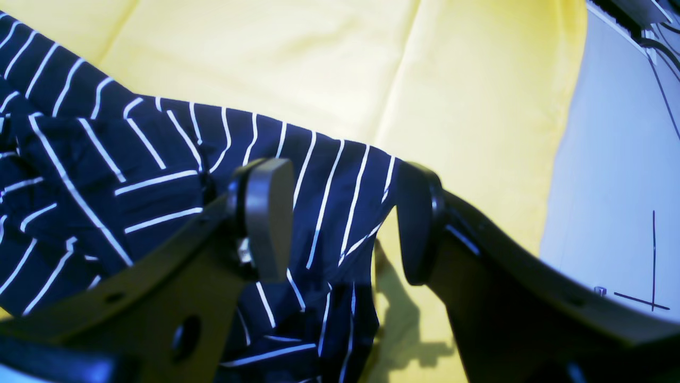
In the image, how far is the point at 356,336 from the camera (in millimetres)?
263

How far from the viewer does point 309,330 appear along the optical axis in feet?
0.827

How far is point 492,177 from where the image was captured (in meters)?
0.336

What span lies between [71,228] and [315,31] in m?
0.281

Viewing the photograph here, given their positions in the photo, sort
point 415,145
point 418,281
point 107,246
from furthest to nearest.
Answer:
point 415,145, point 107,246, point 418,281

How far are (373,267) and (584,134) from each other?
0.342 metres

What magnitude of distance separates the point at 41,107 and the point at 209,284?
10.66 inches

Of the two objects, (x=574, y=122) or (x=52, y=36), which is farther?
(x=574, y=122)

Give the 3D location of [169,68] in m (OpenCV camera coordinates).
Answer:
(-0.158, -0.113, 0.267)

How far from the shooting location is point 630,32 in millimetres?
440

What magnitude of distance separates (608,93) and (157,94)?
0.564 meters

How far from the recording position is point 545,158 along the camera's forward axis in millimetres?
360

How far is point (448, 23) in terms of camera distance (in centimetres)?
35.4

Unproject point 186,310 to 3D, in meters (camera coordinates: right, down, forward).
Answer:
(-0.036, 0.028, 0.067)

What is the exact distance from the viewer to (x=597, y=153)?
0.383 m

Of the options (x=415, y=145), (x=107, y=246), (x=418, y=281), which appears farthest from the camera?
(x=415, y=145)

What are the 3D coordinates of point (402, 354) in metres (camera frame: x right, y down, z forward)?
(0.059, 0.156, 0.279)

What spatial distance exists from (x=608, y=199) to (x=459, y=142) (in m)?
0.228

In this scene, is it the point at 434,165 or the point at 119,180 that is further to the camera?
the point at 434,165

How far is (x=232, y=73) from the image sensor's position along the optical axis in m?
0.280

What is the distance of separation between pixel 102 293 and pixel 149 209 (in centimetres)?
20.2

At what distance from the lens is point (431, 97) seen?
0.331 meters

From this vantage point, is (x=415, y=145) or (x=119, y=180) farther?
(x=415, y=145)
